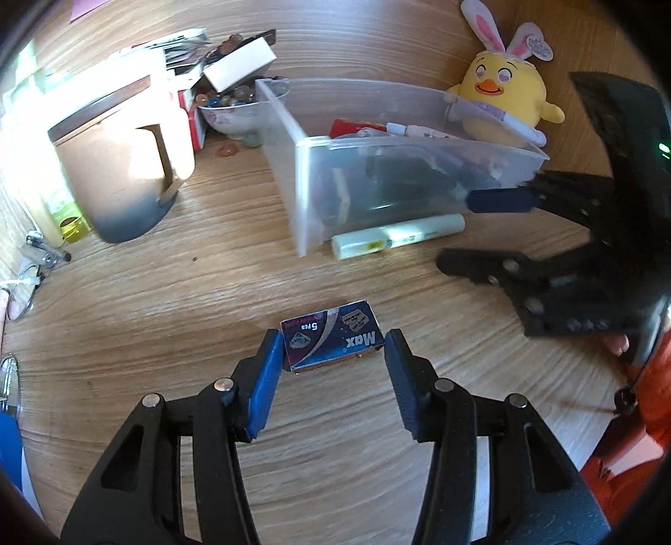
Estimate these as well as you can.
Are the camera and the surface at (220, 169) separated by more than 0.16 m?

yes

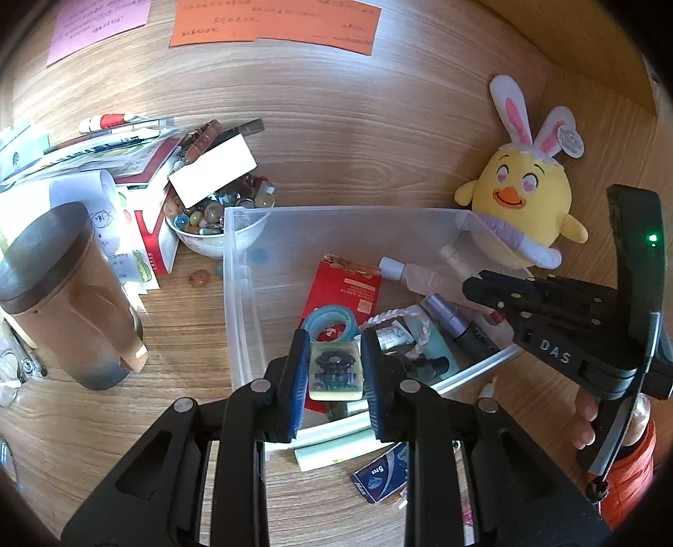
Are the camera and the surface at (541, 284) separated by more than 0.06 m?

yes

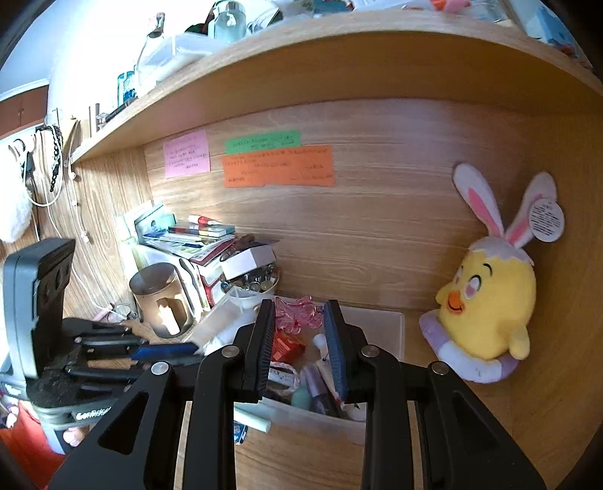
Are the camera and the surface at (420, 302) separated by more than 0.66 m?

no

